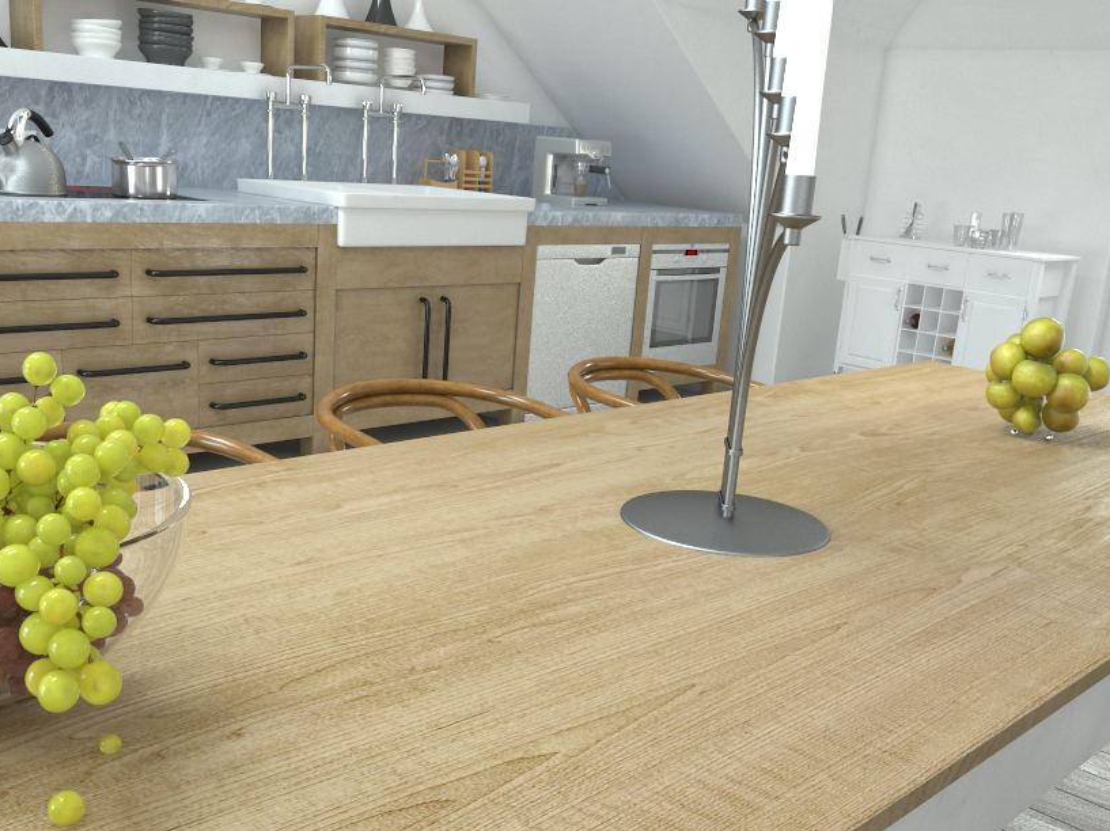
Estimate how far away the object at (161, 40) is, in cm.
469.4
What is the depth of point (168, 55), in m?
4.67
